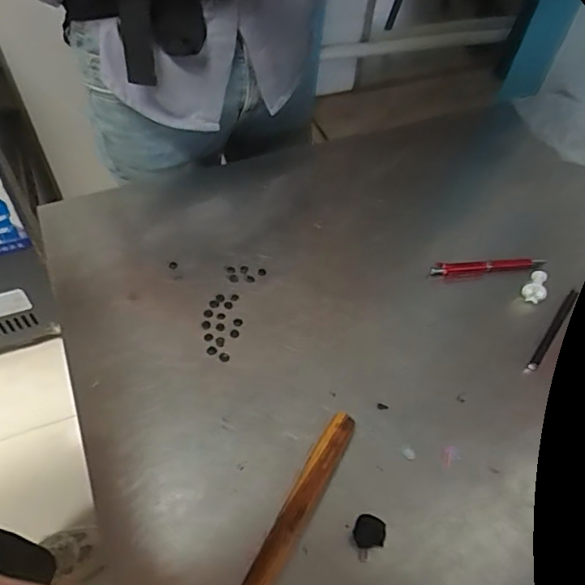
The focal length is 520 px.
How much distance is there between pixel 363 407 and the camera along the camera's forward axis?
46.7cm

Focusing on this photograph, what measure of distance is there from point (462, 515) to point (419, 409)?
0.305ft

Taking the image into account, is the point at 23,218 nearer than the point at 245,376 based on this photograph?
No

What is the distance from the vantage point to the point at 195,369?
481mm

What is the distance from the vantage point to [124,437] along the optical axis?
448 millimetres

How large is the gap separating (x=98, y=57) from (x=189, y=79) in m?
0.095

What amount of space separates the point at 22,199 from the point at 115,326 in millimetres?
602

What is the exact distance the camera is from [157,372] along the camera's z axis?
1.567 feet

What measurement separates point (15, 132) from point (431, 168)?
3.289 feet

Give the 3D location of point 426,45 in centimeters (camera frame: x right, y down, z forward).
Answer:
(40.7, -75.1, 157.6)

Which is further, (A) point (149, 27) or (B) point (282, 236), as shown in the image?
(B) point (282, 236)

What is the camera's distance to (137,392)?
46.9 cm

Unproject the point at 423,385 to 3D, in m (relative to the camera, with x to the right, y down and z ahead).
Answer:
(0.123, 0.087, 0.484)

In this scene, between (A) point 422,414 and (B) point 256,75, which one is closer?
(A) point 422,414

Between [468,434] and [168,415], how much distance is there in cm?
26.6

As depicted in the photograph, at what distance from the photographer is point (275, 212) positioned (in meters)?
0.608

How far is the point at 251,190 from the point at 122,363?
268 millimetres

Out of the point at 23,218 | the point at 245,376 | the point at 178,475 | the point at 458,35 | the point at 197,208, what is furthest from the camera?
the point at 458,35

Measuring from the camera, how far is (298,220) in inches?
23.42

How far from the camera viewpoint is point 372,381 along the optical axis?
1.576ft

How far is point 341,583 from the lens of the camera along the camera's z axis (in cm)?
39.4

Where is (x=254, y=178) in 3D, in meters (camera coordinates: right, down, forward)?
(-0.047, -0.141, 0.641)

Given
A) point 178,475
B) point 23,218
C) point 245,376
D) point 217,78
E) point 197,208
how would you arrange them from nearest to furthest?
1. point 178,475
2. point 245,376
3. point 217,78
4. point 197,208
5. point 23,218
